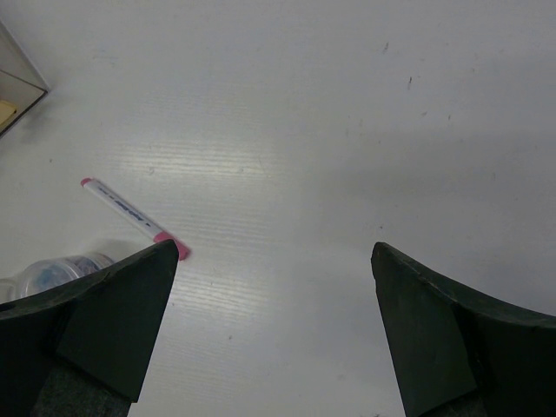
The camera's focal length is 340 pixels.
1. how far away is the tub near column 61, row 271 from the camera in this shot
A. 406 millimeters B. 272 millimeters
B.
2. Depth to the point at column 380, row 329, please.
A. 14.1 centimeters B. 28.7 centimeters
B.
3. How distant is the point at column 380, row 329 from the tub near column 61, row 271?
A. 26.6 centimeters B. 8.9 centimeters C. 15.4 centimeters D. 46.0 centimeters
A.
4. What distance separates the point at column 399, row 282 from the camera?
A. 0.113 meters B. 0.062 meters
A.
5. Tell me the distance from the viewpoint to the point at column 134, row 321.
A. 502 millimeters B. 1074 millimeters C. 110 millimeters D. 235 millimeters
C.
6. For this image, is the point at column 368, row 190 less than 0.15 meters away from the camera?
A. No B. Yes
A.
